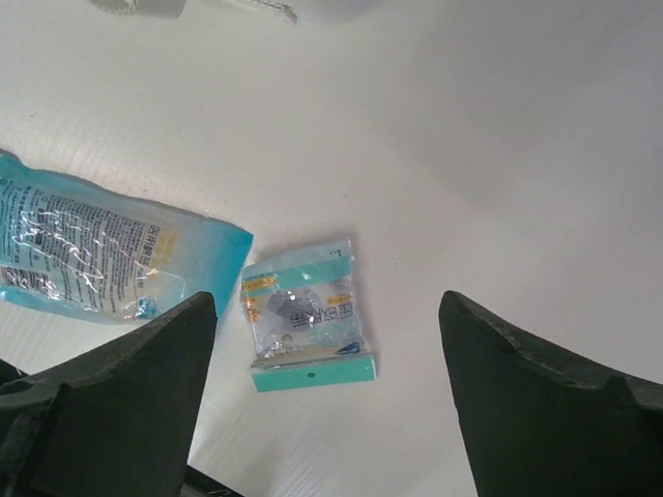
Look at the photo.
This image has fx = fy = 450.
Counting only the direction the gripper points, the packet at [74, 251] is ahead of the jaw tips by 7.8 centimetres.
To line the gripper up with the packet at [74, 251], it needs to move 14.5 centimetres to the left.
